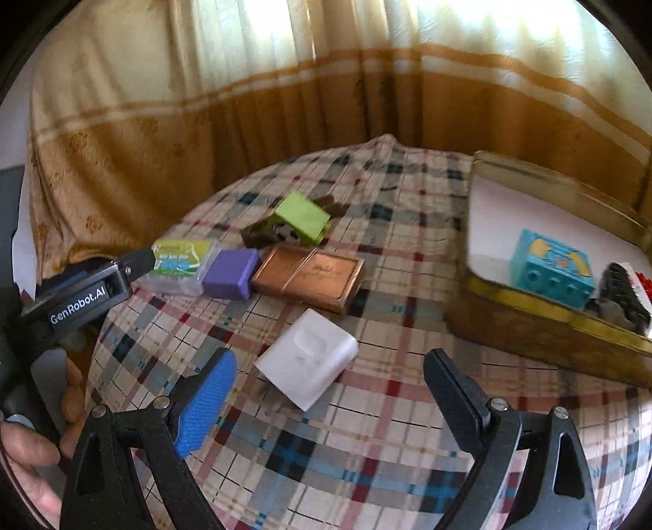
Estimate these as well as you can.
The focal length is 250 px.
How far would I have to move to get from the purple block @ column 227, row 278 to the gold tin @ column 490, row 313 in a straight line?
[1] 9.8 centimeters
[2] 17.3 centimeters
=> 2
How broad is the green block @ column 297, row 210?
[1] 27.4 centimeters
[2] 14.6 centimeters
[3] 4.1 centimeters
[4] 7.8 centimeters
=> 3
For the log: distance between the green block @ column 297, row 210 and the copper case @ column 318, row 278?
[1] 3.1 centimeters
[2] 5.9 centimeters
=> 2
